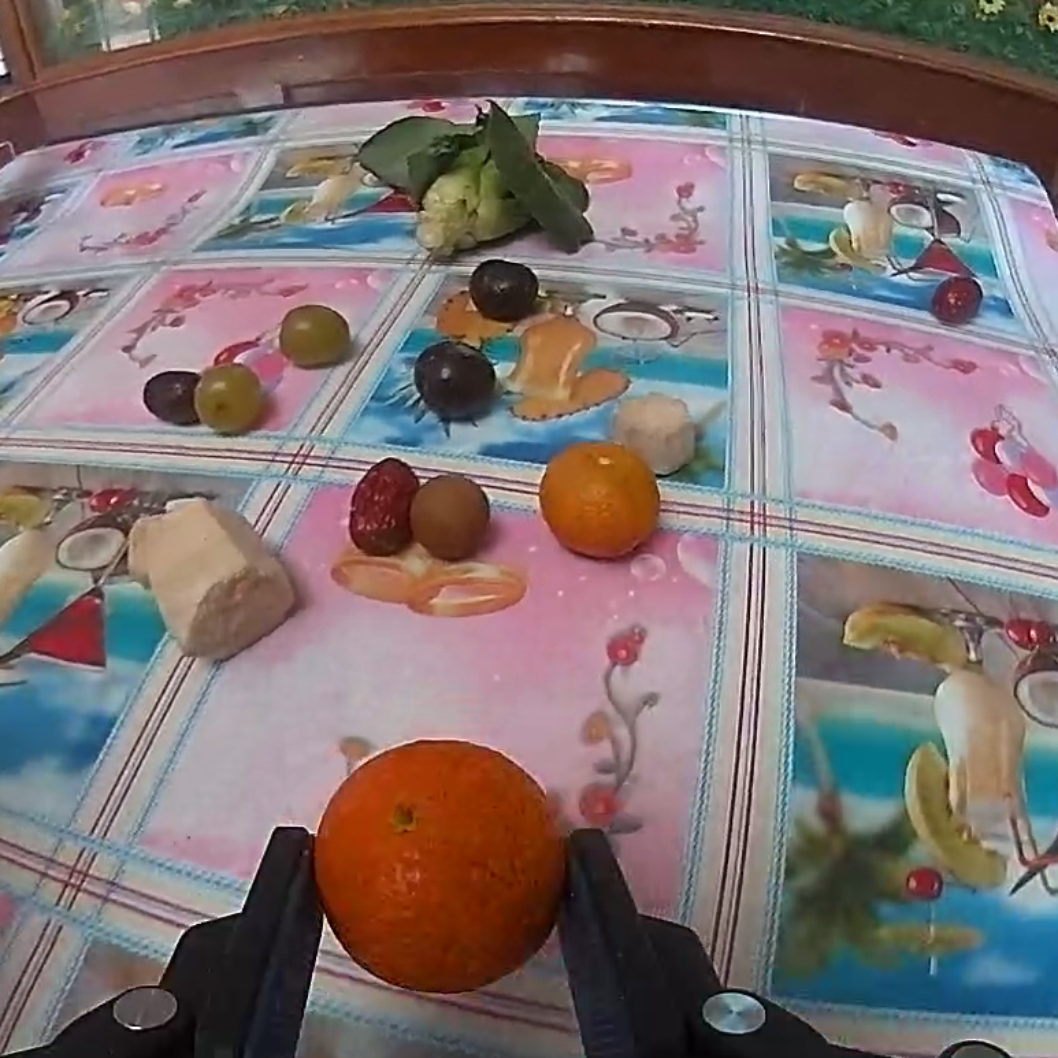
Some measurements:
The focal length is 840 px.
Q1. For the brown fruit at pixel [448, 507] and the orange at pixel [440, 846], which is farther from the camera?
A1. The brown fruit.

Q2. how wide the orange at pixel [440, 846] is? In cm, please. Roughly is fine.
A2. 3 centimetres.

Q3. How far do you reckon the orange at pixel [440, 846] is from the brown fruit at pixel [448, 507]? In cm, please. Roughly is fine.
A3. 13 centimetres.

